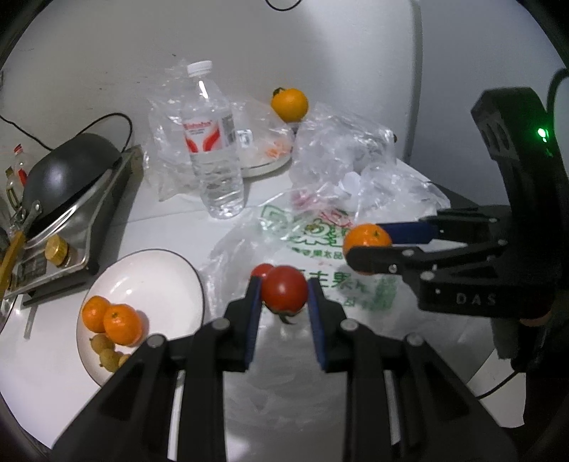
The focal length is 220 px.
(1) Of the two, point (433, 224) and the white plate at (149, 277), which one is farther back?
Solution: The farther one is the white plate at (149, 277).
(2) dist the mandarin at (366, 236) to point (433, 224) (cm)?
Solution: It comes to 5.9 cm.
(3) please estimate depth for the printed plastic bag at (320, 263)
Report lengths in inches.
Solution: Maybe 9.8 in.
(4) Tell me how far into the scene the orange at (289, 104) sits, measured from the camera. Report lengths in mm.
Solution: That's 467 mm.
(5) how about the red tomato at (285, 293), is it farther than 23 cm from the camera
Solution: Nope.
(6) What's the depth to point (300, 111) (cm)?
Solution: About 48.4 cm.
